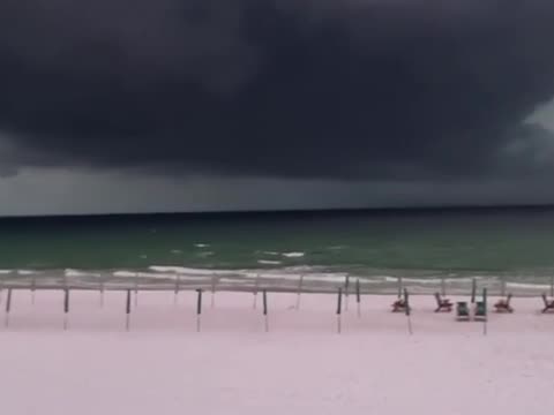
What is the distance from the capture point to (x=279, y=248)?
65.9 meters

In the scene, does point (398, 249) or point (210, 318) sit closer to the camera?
point (210, 318)

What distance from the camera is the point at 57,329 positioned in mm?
25096

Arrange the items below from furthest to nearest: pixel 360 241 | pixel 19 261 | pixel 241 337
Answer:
pixel 360 241
pixel 19 261
pixel 241 337

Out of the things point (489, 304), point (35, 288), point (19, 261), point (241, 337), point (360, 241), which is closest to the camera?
point (241, 337)

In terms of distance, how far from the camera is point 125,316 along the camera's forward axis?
1079 inches

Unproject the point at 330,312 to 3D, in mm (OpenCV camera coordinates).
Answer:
(1787, 3517, 27918)

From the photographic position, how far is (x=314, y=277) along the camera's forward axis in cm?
4271

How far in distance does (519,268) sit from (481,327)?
86.4 feet

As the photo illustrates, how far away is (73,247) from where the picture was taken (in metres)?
72.7

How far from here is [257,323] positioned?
2583 cm

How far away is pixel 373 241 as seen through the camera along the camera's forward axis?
72.5 m

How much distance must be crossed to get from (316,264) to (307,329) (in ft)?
89.4

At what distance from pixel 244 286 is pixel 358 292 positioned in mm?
10686

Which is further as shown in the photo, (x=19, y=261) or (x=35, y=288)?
(x=19, y=261)

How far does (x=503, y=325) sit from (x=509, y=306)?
2992 mm

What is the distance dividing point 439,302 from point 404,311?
1.25 meters

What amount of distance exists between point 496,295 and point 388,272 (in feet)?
46.3

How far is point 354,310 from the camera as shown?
28164 mm

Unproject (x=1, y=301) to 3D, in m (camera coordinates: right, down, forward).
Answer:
(-9.98, 3.42, 30.95)

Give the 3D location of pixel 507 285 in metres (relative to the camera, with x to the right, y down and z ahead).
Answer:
(10.38, 3.52, 37.50)

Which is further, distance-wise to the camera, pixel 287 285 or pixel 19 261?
pixel 19 261

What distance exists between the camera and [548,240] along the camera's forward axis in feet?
234
